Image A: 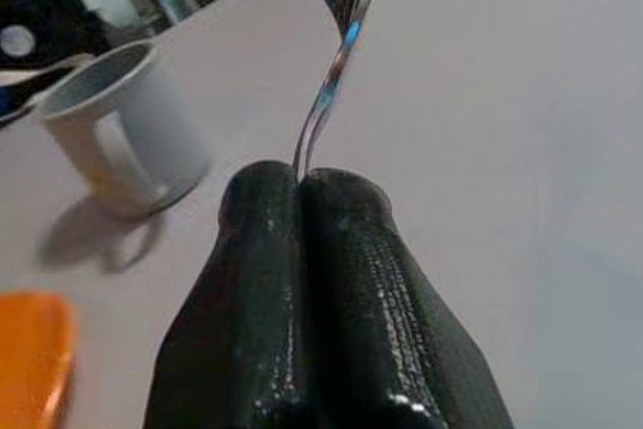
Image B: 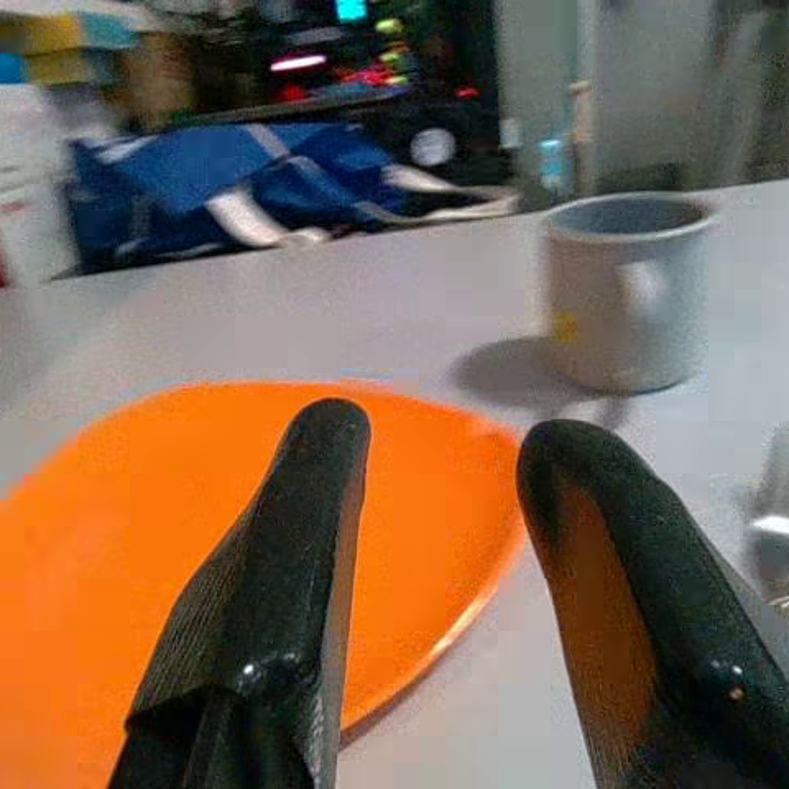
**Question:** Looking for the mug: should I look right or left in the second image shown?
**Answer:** right

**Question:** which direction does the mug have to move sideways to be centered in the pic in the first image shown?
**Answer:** right

